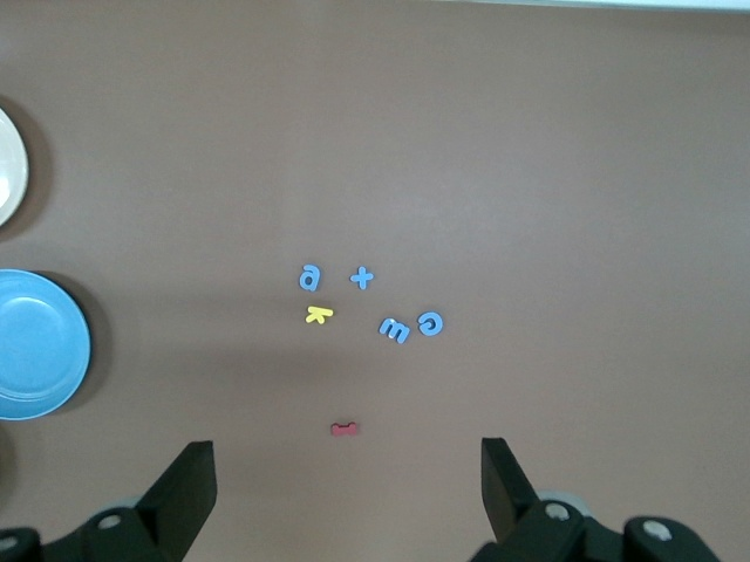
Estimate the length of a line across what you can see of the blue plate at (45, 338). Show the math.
Real span ~ 17.8 cm
Opposite edges: (45, 278), (45, 413)
Span in the image = 413 - 278 = 135 px
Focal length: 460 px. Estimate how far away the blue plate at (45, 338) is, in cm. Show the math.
Distance from the camera = focal length * real span / span in the image = 460 * 17.8 / 135 = 60.7 cm
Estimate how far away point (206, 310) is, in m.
0.60
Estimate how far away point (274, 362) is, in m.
0.61
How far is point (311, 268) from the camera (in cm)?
60.0
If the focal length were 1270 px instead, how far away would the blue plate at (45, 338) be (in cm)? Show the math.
Distance from the camera = focal length * real span / span in the image = 1270 * 17.8 / 135 = 167.5 cm
